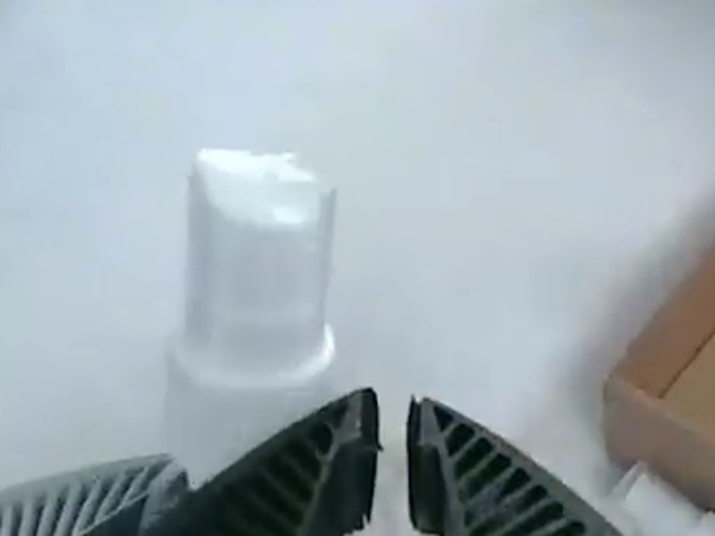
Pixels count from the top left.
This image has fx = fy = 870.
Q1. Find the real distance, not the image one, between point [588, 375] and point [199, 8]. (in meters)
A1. 0.344

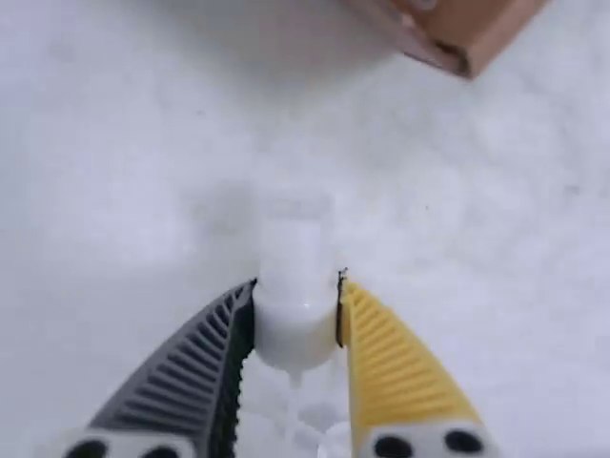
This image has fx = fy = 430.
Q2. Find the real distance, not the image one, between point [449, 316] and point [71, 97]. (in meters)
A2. 0.145

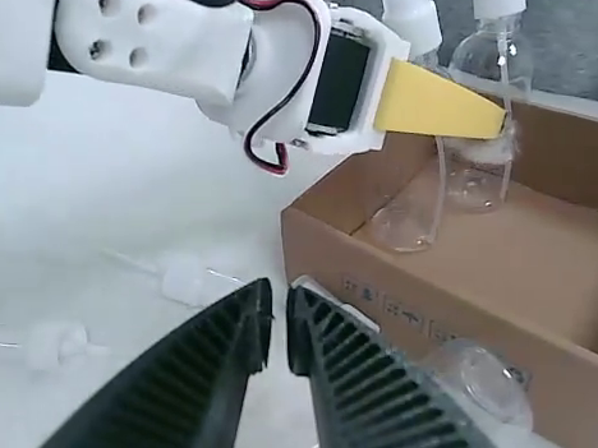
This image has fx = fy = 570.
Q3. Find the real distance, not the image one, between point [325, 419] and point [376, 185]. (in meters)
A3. 0.243

